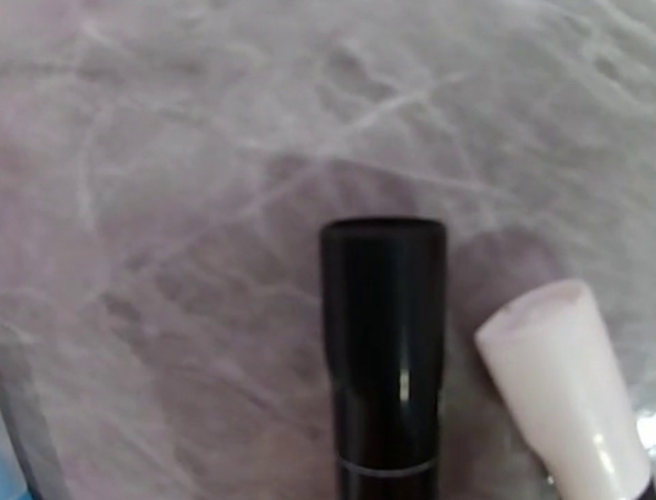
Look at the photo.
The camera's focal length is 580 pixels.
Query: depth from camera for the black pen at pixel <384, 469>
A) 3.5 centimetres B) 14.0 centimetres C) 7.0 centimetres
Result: C
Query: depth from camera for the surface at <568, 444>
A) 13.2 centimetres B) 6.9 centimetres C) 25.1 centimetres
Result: B
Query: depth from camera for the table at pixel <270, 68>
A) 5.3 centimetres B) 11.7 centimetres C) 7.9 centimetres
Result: C
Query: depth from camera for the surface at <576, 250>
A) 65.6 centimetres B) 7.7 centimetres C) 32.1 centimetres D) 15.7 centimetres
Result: B
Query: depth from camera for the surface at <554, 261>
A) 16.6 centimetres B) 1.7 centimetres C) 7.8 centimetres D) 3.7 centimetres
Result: C
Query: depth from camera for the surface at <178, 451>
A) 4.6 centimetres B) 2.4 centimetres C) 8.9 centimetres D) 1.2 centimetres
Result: C
